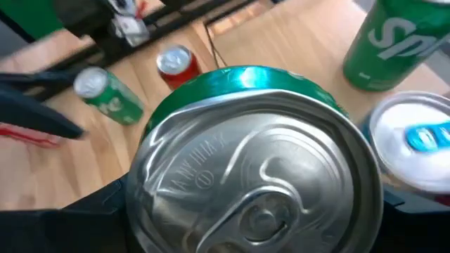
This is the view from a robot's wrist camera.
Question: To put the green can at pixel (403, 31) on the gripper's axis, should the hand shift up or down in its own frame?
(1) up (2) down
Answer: 1

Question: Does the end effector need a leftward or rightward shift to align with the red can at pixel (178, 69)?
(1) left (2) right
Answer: 1

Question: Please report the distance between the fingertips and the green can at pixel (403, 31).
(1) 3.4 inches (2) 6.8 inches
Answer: 2

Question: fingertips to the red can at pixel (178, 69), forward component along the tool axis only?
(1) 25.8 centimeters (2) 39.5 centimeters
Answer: 1

